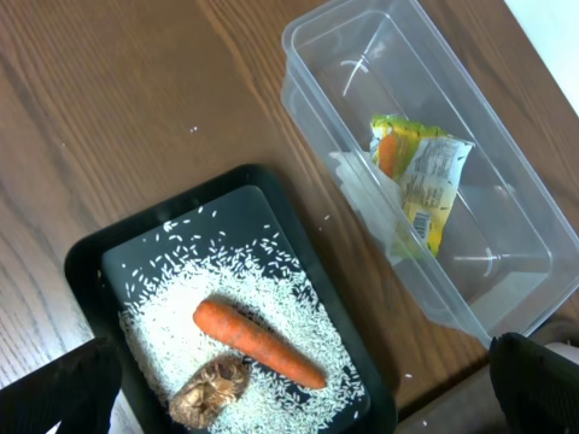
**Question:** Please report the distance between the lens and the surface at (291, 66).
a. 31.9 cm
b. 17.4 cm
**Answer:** a.

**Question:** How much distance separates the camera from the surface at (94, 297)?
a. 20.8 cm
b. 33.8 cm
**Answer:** b.

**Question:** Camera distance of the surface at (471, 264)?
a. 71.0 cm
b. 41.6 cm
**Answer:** b.

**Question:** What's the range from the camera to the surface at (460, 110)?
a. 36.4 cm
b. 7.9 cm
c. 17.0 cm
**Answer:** a.

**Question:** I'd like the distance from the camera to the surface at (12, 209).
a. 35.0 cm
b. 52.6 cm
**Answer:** a.

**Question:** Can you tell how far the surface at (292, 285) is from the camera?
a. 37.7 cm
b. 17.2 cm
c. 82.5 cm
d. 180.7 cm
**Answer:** a.

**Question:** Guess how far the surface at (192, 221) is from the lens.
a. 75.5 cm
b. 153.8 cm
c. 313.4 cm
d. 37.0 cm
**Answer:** d.

